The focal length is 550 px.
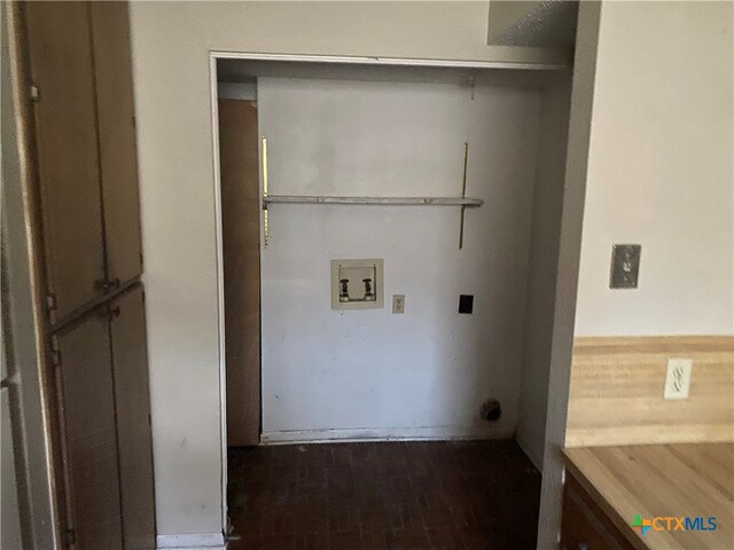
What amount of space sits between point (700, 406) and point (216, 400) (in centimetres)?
170

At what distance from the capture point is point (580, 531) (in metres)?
1.45

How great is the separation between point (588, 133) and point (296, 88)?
1869 mm

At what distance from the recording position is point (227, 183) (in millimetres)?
2953

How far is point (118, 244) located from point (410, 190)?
67.1 inches

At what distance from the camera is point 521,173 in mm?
3113

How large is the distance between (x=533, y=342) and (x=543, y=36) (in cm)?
170

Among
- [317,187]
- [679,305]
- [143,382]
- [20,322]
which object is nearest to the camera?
[20,322]

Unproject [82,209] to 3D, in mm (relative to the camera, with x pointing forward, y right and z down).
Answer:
(1465, -765, -177)

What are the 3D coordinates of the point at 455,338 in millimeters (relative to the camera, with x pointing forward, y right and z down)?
(3254, 530, 379)

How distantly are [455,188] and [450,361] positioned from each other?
1.03 m

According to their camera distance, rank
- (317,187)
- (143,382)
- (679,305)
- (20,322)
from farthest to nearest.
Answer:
(317,187)
(143,382)
(679,305)
(20,322)

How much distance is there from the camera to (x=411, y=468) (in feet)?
9.92

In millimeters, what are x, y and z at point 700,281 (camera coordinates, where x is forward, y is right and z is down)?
(1507, 920, 17)

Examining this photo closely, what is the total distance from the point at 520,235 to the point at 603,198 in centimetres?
175

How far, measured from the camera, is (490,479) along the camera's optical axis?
9.61 ft

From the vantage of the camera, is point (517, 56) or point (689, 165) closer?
point (689, 165)

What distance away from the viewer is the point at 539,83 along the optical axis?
2896mm

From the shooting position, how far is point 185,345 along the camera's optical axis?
2166mm

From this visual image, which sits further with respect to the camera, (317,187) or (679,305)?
(317,187)

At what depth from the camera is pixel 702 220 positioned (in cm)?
147

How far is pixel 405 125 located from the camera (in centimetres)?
300

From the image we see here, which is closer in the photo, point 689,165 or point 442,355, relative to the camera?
point 689,165
